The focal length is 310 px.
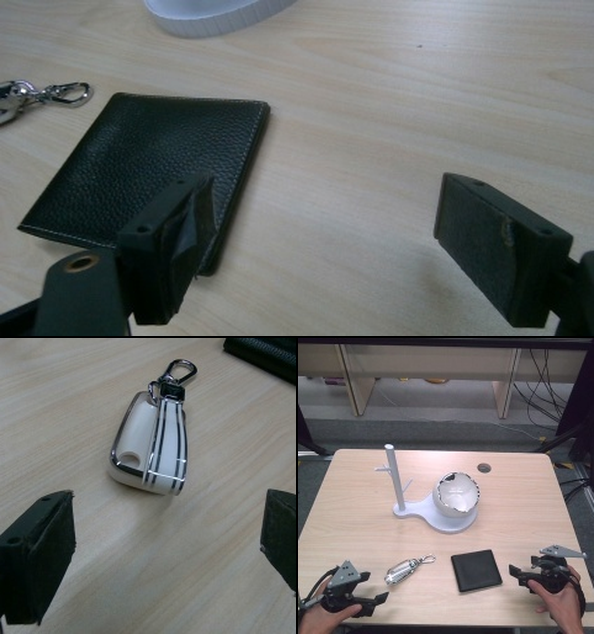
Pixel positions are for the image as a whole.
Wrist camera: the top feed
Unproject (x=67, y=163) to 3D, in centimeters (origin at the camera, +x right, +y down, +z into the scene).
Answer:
(-13.6, -0.4, 18.1)

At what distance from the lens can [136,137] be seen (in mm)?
181

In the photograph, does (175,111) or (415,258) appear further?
(175,111)

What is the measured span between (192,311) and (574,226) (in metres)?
0.16

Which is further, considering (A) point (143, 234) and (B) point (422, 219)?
(B) point (422, 219)

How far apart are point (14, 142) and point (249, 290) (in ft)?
0.74

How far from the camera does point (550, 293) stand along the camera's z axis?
0.06 metres

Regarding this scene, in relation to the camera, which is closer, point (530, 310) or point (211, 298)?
point (530, 310)

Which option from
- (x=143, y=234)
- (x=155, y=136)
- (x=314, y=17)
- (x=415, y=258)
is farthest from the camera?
(x=314, y=17)

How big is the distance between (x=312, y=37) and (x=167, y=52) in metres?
0.12

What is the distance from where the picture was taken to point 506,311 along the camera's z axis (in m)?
0.07

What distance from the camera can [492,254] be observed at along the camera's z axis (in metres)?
0.07

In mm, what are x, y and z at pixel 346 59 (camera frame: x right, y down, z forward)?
(32, -68, 189)

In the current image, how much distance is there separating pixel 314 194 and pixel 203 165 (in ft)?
0.20

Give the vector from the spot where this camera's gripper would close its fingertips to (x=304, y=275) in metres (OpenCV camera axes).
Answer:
(-0.005, 0.038, 0.019)

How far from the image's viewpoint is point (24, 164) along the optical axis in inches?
8.29

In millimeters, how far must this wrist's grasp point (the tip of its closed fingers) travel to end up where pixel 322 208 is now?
34

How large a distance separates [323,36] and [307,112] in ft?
0.22

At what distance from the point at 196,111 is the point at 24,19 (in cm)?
31.9

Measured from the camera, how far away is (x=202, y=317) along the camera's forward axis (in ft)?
0.43

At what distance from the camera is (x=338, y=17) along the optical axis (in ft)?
0.69

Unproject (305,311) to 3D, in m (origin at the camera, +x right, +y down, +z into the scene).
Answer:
(0.004, 0.058, 0.124)

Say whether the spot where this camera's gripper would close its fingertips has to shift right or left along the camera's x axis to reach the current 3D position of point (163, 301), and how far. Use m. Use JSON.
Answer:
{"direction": "left", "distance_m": 0.038}

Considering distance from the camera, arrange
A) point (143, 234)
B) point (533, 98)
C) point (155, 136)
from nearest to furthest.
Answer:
1. point (143, 234)
2. point (533, 98)
3. point (155, 136)

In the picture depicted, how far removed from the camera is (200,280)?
0.14 m

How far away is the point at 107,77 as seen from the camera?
24.2cm

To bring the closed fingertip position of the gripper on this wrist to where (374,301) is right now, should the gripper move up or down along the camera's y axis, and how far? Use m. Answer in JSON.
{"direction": "down", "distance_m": 0.044}
